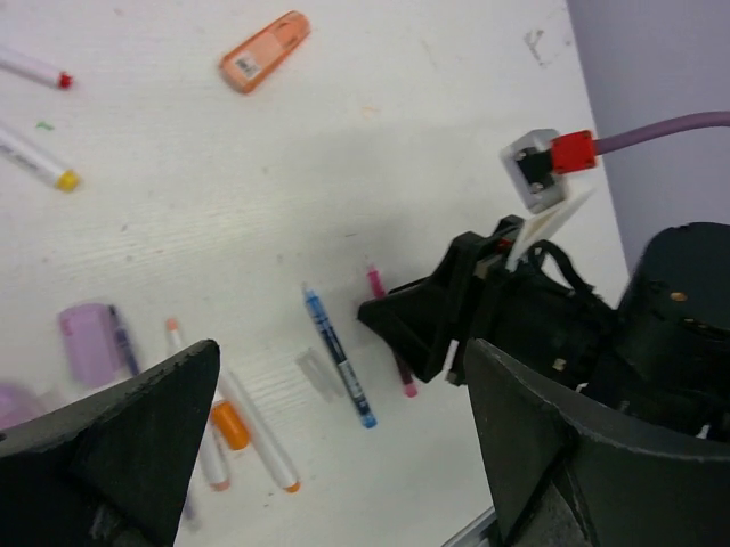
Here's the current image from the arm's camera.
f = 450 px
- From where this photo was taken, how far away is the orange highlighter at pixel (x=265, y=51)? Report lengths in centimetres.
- 31.4cm
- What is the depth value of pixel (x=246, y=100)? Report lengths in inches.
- 12.5in
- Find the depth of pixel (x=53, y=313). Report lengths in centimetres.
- 24.5cm
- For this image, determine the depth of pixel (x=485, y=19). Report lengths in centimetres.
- 46.9cm
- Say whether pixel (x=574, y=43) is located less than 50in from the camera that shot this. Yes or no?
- yes
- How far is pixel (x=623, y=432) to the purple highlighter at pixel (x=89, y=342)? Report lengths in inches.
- 10.0in
